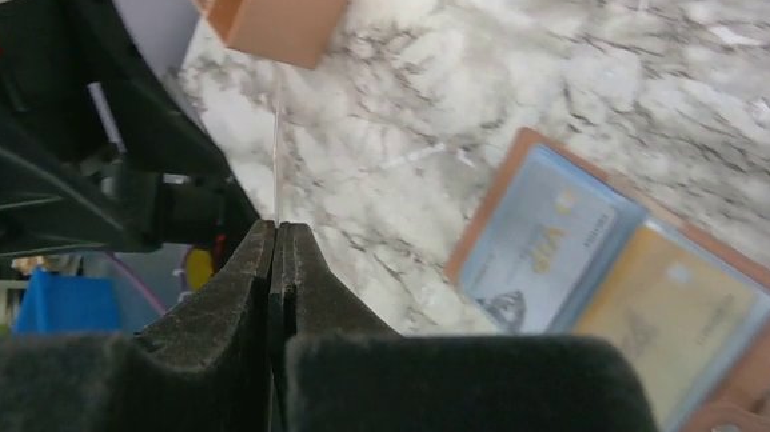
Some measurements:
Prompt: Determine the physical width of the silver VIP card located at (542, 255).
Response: 7 centimetres.

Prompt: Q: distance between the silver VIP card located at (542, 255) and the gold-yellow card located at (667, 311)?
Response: 6 centimetres.

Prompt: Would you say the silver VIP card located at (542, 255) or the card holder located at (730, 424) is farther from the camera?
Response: The silver VIP card.

